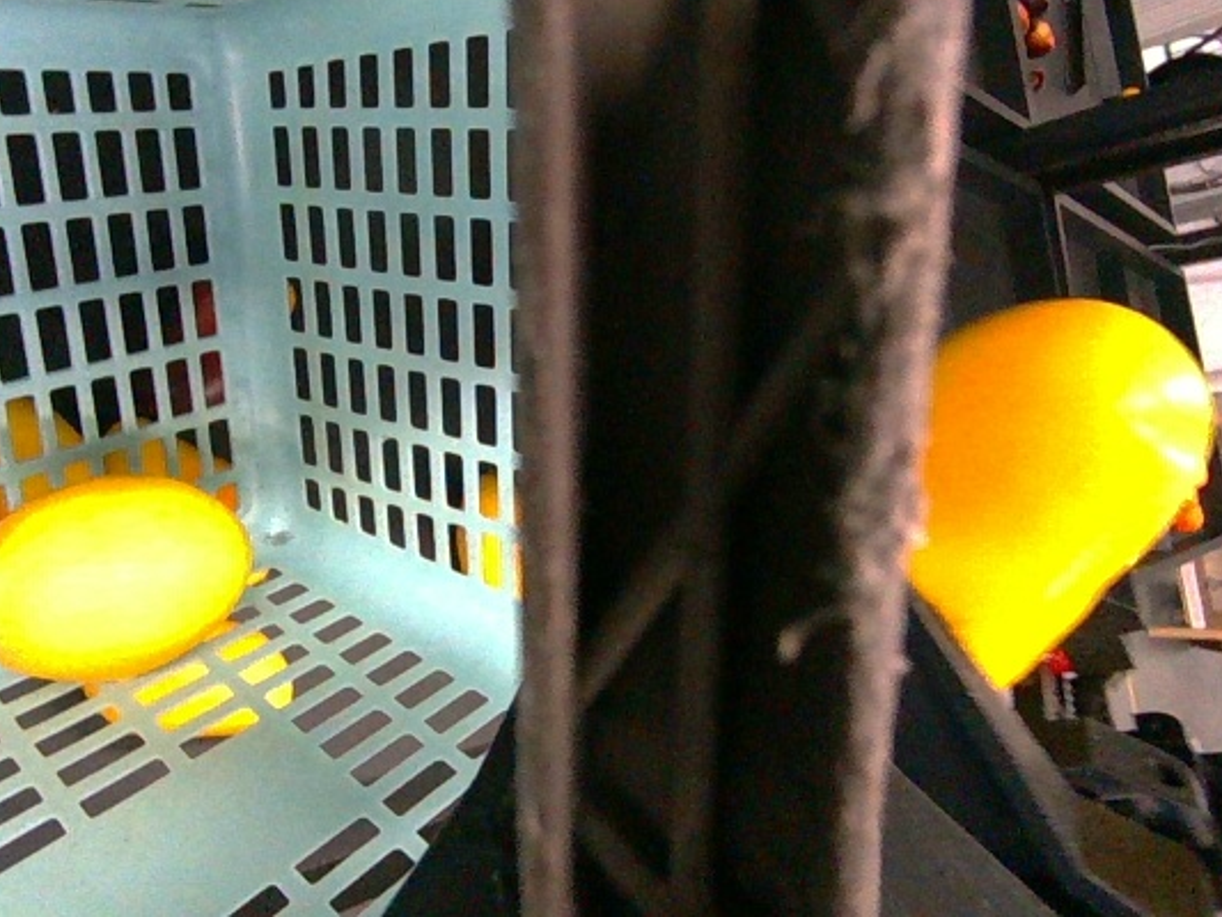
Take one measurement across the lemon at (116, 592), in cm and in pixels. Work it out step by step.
True span ≈ 6.2 cm
Endpoints: (57, 492), (159, 665)
Span in pixels = √((159 − 57)² + (665 − 492)²) = 201 px
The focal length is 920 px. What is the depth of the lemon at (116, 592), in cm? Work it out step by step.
Depth = focal length × true span ÷ span in pixels = 920 × 6.2 ÷ 201 = 28.4 cm
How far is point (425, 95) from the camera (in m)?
0.273
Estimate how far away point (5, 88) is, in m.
0.278
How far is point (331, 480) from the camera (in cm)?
35.0
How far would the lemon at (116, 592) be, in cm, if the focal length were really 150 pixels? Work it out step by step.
Depth = focal length × true span ÷ span in pixels = 150 × 6.2 ÷ 201 = 4.6 cm
